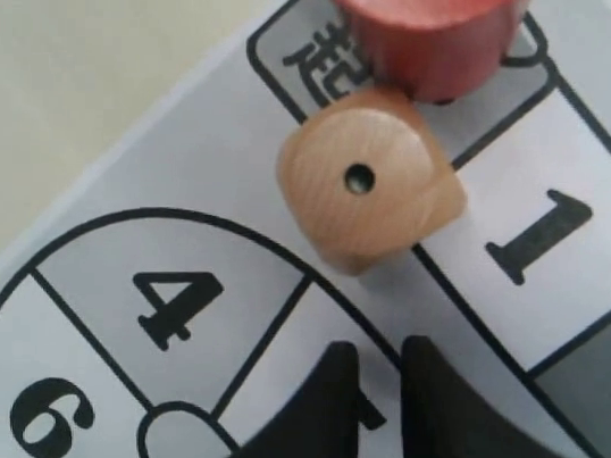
If someone slid the board @ (167, 309) over to the die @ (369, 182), would it travel up or down in the frame? Answer in JSON.
Answer:
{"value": "up"}
if the fingers only open to 0.015 m, is the die narrow enough for them? Answer in JSON.
Answer:
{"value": false}
Which way, left or right, should the die be dragged across the image to reach the board @ (167, 309)? Answer in JSON.
Answer:
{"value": "left"}
